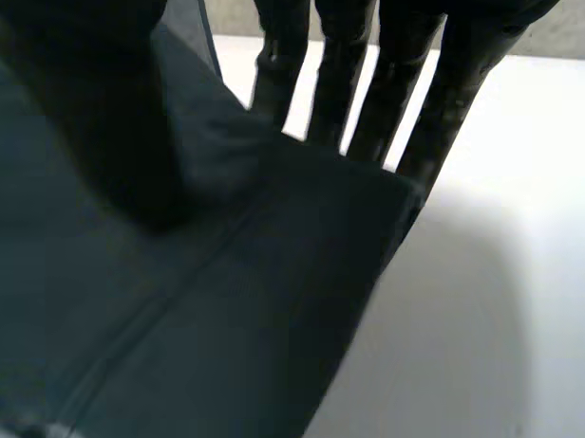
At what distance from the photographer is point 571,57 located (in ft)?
1.518

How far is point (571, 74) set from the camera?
416 millimetres

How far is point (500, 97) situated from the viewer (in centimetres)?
38.7

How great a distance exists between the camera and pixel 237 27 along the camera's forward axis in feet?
2.270

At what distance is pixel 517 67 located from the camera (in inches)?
17.36
